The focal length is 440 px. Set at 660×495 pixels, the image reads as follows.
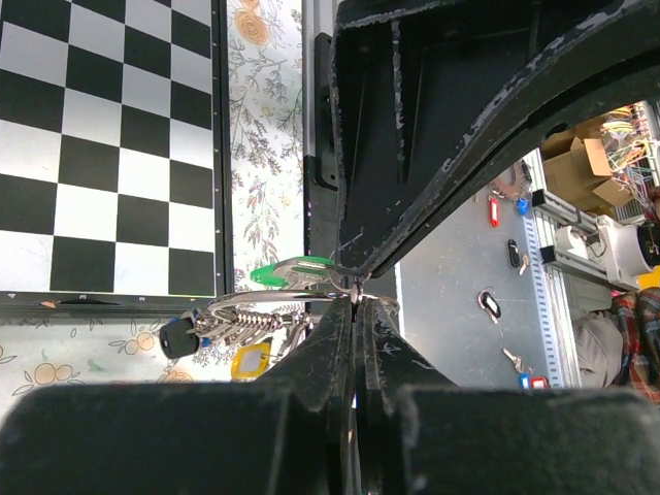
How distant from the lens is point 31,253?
0.281 metres

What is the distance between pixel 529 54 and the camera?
0.110 metres

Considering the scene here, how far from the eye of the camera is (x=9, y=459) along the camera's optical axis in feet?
0.104

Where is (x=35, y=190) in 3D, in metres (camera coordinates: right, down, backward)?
(-0.183, -0.036, -0.291)

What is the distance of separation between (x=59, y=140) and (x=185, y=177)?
0.276 feet

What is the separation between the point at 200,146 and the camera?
37.3cm

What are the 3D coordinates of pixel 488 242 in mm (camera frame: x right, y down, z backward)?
(243, -7, -659)

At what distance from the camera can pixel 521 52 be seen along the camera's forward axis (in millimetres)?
113

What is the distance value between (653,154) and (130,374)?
12.992ft

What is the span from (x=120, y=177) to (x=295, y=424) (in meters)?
0.327

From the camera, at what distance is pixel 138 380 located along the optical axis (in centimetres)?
31.4

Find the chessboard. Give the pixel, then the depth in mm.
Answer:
(60, 134), 309 mm

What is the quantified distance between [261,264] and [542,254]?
0.576 metres

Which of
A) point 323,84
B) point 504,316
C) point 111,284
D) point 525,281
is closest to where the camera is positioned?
point 111,284

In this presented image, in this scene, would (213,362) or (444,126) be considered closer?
(444,126)

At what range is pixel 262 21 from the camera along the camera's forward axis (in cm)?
48.6

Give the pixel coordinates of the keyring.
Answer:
[241, 325]

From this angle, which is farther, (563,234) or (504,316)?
(563,234)

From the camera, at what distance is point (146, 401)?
0.109 feet
